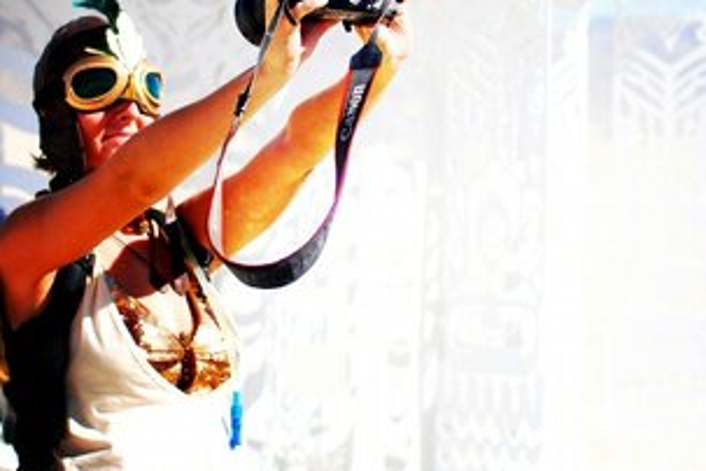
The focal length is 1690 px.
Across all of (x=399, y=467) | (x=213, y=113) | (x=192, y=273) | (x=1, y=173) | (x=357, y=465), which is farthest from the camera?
(x=399, y=467)

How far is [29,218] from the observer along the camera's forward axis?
9.62 feet

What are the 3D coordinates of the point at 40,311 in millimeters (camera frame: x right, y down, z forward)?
(-557, 135, 3059)

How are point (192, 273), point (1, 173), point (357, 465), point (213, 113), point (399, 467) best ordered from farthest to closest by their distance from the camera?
1. point (399, 467)
2. point (357, 465)
3. point (1, 173)
4. point (192, 273)
5. point (213, 113)

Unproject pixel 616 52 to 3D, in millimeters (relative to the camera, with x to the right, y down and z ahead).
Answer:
(1298, -902, 8299)

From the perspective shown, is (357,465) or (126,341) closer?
(126,341)

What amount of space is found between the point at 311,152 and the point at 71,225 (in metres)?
0.47

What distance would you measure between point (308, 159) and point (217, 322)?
35 cm

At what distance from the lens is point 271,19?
272cm

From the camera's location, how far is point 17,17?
6209 mm

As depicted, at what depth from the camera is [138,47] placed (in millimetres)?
3161

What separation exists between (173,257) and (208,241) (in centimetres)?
7

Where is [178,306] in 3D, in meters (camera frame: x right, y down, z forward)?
(-0.32, 0.13, 3.14)

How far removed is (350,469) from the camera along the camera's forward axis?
23.3 ft

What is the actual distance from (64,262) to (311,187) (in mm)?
3922

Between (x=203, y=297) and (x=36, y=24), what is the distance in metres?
3.18

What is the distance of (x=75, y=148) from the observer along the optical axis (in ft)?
10.3

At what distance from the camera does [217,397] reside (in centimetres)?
313

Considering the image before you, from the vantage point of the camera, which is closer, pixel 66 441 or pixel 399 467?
pixel 66 441

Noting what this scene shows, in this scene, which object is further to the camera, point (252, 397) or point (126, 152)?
point (252, 397)

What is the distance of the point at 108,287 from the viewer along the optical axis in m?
3.07

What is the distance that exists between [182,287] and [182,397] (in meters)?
0.23

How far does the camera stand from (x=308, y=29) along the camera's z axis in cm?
275
